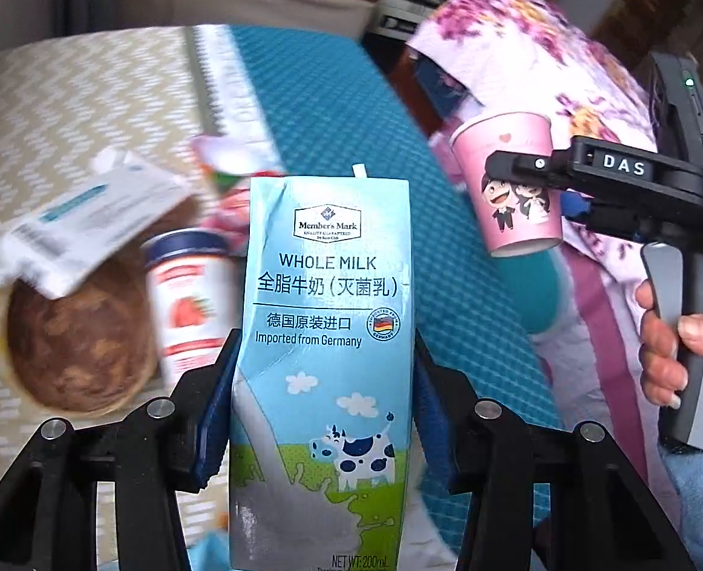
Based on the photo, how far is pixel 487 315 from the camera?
1.060 ft

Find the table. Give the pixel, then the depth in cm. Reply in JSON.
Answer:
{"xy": [333, 108], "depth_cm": 36.9}

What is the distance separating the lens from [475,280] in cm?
33.6

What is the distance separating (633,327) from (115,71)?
0.779 m

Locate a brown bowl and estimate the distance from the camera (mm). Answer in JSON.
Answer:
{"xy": [81, 344], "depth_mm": 187}

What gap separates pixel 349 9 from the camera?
3.108ft

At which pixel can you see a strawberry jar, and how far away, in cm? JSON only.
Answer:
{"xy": [187, 302], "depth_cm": 18.1}

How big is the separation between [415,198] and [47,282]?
0.314 meters

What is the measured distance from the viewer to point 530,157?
0.618ft

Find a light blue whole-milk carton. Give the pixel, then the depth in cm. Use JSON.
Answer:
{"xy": [323, 356], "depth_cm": 9.6}

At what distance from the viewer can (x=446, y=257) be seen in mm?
334

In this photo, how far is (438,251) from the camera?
0.333 metres

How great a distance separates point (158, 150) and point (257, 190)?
23.0 centimetres

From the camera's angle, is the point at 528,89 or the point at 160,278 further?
the point at 528,89

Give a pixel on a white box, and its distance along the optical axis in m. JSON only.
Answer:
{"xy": [91, 223], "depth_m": 0.165}

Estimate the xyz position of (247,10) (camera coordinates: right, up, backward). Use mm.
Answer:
(-293, 804, -843)

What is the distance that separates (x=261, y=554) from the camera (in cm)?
8.0

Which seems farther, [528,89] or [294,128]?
[528,89]

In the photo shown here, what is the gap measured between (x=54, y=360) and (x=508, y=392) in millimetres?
344

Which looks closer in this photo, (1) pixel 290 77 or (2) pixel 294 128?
(2) pixel 294 128

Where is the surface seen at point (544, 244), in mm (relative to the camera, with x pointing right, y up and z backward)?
(126, 24, -218)

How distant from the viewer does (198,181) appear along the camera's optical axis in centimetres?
27.2
